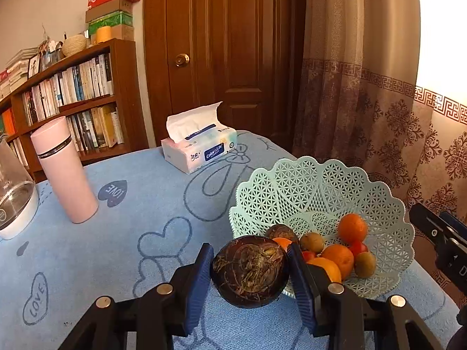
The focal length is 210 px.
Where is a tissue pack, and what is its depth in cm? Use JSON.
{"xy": [200, 147], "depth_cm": 36.7}
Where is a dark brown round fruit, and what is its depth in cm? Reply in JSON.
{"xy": [251, 275], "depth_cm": 9.8}
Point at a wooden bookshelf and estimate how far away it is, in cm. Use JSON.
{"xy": [79, 103], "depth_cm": 73.9}
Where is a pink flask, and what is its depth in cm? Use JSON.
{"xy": [66, 173], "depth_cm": 22.1}
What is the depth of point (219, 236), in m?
0.261
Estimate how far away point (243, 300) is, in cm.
9.7
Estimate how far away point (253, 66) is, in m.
0.966
